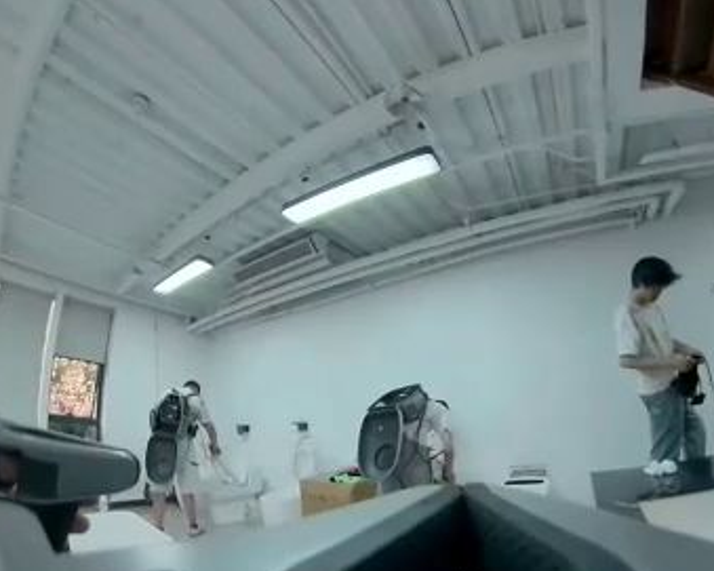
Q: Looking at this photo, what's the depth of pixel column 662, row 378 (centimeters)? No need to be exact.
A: 109 centimeters
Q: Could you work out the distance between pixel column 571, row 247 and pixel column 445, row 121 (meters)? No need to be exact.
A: 1.55 meters
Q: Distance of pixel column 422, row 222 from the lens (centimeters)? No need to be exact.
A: 303 centimeters
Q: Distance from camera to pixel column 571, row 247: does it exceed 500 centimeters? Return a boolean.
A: False
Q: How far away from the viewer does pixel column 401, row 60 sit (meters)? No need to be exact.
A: 1.64 meters
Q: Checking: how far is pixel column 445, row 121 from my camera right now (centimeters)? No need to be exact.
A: 197 centimeters
